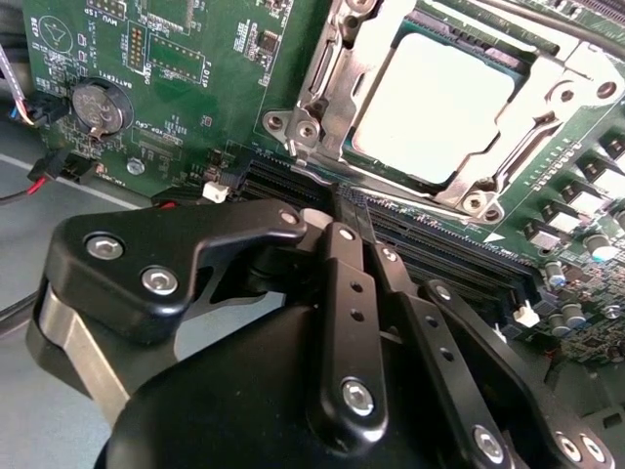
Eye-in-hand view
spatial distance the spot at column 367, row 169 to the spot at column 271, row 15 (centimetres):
6
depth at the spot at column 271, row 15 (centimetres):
12
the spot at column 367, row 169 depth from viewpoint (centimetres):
15
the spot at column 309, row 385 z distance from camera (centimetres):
7
